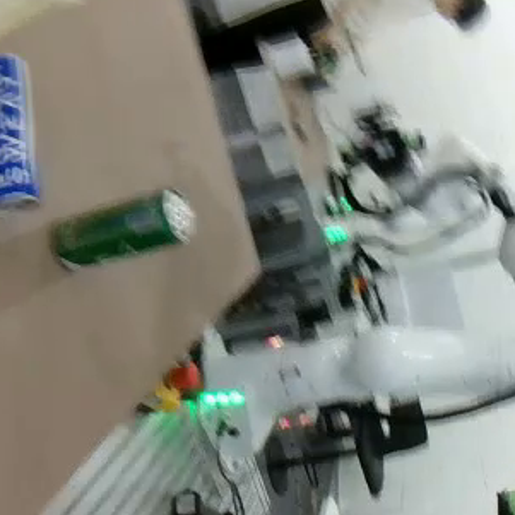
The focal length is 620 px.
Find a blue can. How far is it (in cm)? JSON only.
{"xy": [4, 165], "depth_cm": 44.1}
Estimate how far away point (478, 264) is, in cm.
415.1
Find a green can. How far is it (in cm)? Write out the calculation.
Location: (134, 228)
Edge pixels: (117, 205), (129, 255)
Apparent size = √((129 - 117)² + (255 - 205)²) = 51 px
Physical size ≈ 4.7 cm
Distance from the camera = focal length × physical size / apparent size = 620 × 4.7 / 51 = 57.1 cm
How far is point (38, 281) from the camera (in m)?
0.522
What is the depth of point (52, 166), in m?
0.567
